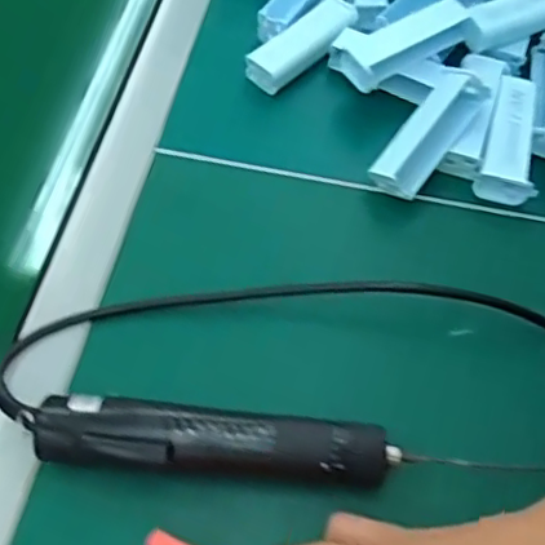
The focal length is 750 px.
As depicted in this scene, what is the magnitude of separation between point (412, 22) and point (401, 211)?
153 millimetres

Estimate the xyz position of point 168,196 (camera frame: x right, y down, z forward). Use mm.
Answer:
(-79, -57, 563)

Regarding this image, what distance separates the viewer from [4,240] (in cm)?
127.0

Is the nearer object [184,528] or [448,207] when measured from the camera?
[184,528]

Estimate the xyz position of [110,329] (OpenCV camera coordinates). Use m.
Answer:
(-0.108, 0.037, 0.500)

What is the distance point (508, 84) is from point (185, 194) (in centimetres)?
25.8

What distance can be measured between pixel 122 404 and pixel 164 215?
0.177 metres

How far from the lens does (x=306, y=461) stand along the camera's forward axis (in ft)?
1.403

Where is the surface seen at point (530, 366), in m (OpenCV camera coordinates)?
(0.167, 0.060, 0.503)

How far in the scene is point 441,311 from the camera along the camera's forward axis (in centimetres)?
48.8

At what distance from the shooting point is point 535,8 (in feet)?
1.904

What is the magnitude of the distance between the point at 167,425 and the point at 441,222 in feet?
0.819

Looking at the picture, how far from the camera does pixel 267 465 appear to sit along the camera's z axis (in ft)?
1.408

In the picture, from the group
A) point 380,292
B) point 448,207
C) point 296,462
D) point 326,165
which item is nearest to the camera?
point 296,462

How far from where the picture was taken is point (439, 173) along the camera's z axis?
21.75 inches

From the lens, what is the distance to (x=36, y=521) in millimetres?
449

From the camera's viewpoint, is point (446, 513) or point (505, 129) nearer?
point (446, 513)

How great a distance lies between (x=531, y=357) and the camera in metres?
0.500

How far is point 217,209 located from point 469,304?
195 mm

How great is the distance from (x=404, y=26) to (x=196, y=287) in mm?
261

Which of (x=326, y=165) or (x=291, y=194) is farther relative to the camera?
(x=326, y=165)

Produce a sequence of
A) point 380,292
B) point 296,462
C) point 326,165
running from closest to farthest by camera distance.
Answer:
point 296,462
point 380,292
point 326,165

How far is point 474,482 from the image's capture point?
1.429ft
